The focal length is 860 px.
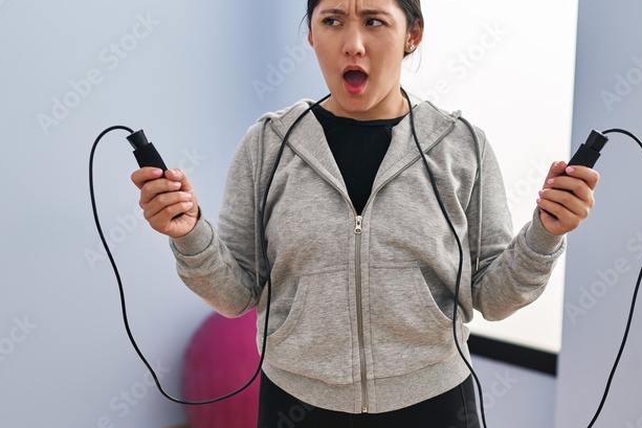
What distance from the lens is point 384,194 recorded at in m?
1.26

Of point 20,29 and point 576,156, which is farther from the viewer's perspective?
point 20,29

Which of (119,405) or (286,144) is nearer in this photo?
(286,144)

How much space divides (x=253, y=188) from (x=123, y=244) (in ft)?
5.58

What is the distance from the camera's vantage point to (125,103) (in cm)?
287

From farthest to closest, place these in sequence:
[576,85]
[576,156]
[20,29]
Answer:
[20,29] > [576,85] > [576,156]

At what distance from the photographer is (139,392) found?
3.03 metres

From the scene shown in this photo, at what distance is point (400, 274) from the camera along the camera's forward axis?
4.08ft

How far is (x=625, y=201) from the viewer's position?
2070 mm

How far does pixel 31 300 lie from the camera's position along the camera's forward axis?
107 inches

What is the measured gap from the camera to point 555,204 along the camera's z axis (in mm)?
1160

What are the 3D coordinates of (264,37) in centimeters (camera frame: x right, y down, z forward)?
(-21, -66, 323)

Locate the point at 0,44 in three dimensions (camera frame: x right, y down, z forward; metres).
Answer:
(-0.93, -0.49, 2.58)

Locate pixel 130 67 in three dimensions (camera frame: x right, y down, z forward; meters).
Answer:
(-0.62, -0.48, 2.87)

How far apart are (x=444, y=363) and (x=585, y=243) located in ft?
3.34

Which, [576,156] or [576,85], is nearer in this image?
[576,156]

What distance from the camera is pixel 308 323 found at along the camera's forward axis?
125 centimetres

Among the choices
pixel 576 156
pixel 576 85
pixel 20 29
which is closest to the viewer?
pixel 576 156

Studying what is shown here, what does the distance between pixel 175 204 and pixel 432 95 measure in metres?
1.79

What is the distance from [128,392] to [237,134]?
1007 millimetres

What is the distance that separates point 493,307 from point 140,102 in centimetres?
190

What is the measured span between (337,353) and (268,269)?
19 cm

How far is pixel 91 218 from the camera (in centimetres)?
280
